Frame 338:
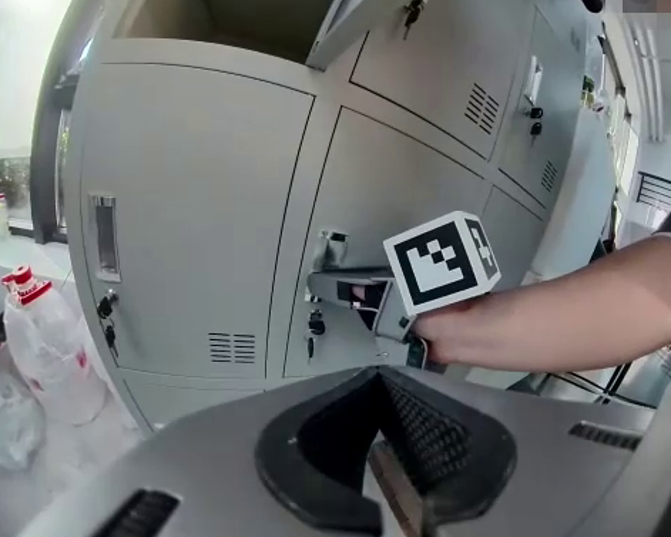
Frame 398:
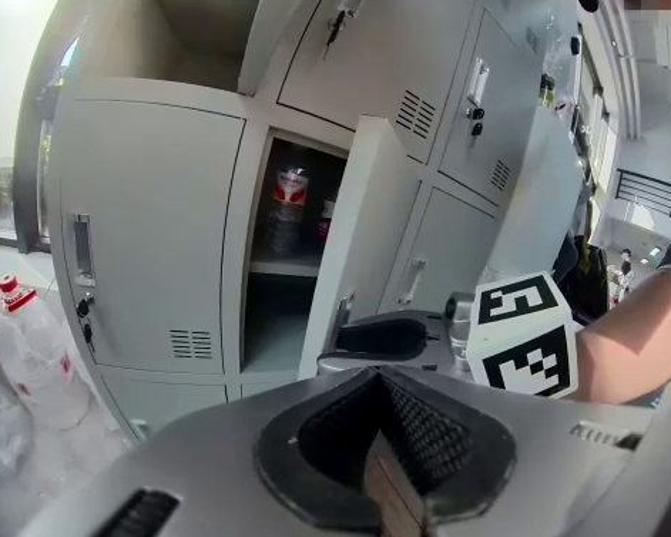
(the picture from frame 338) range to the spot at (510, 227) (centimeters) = 36.0
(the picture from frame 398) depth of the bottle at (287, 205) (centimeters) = 37.7
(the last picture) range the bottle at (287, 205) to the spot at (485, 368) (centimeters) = 36.8
